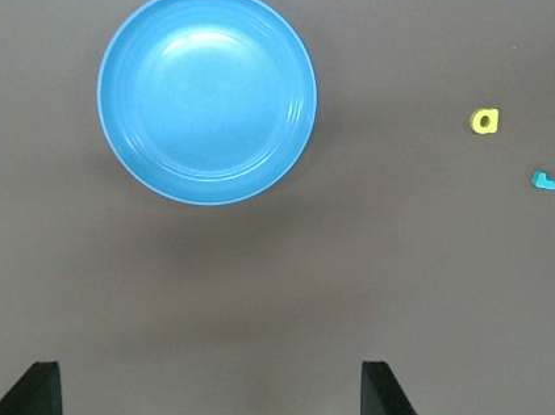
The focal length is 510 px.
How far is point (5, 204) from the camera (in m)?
0.50
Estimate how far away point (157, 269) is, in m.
0.53
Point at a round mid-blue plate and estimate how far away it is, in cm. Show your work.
Pixel: (207, 88)
Edge pixels: (97, 95), (316, 95)
Apparent span = 316 − 97 = 219 px
Real span ≈ 19.6 cm
Distance = focal length × real span / apparent span = 510 × 19.6 / 219 = 45.6 cm
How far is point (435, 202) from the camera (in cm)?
52.4
